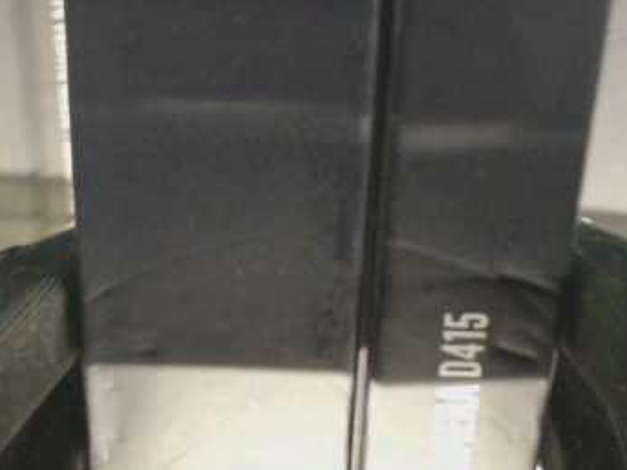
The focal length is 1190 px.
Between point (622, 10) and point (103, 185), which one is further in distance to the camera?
point (622, 10)

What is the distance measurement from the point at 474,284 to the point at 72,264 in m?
0.042

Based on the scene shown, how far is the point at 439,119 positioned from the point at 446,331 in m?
0.025

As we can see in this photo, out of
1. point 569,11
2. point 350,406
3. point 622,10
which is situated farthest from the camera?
point 622,10

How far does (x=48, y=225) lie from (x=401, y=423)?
19.0 centimetres

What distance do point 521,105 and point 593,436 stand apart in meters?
0.037

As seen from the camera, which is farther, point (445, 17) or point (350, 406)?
point (350, 406)

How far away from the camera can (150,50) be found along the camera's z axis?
11.2 centimetres

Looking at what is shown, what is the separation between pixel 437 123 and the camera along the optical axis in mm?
115

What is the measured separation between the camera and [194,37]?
0.364ft

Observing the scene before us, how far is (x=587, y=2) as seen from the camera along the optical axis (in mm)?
108

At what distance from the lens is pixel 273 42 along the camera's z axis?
111 millimetres

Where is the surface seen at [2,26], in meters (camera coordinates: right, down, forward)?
(-0.074, -0.049, 0.281)

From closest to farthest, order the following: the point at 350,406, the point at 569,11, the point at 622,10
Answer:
the point at 569,11
the point at 350,406
the point at 622,10

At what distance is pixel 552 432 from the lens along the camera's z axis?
130 mm

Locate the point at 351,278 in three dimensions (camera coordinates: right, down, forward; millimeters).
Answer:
(4, 5, 124)

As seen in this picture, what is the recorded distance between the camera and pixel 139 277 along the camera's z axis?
12.4 centimetres

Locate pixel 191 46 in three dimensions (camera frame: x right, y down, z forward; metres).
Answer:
(-0.012, -0.018, 0.111)

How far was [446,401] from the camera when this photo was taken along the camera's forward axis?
0.431ft

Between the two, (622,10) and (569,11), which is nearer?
(569,11)

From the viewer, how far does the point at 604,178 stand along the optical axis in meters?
0.290
